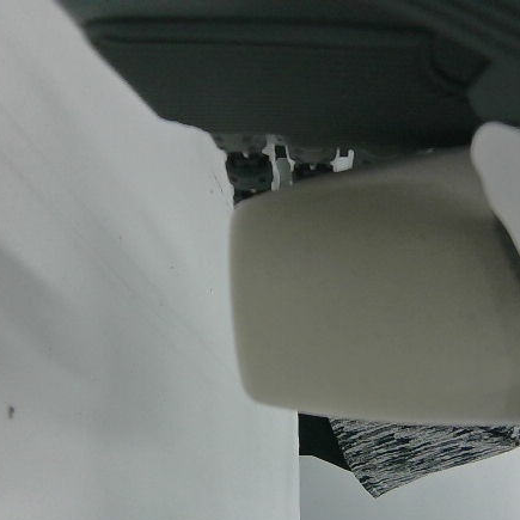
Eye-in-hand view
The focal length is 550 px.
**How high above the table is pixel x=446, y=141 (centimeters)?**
21.6cm.

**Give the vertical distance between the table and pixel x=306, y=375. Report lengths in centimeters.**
18.3cm.

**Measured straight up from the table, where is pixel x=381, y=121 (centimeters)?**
20.5cm.

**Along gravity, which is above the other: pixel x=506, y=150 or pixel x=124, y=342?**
Pixel x=506, y=150.

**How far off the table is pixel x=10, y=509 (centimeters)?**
0.0cm.

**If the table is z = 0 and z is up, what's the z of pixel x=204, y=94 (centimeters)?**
17.5cm.

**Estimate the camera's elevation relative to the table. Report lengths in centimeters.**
20.5cm.

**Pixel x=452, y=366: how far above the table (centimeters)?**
21.4cm.

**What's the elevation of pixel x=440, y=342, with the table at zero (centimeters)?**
21.2cm.

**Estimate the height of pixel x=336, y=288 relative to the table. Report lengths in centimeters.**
19.2cm.

